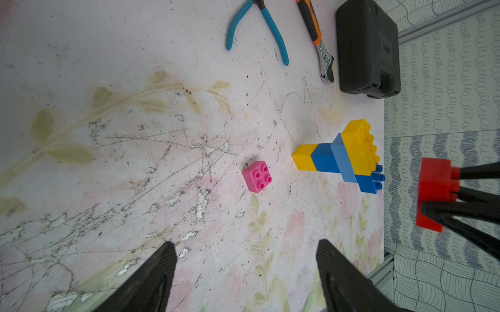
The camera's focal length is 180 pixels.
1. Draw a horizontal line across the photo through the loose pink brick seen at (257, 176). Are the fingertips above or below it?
Below.
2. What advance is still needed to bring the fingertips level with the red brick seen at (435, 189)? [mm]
61mm.
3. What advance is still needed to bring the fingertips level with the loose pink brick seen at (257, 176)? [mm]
138mm.
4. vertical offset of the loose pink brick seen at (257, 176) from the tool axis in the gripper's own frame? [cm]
Down: 4.8cm.
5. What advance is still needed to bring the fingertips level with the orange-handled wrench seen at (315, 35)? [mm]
343mm.
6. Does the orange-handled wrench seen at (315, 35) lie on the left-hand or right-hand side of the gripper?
Right.
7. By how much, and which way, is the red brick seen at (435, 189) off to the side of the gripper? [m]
Right: 0.167m.
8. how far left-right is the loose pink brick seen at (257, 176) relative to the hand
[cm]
Right: 1.5cm.
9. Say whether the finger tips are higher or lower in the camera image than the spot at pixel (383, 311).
Higher.
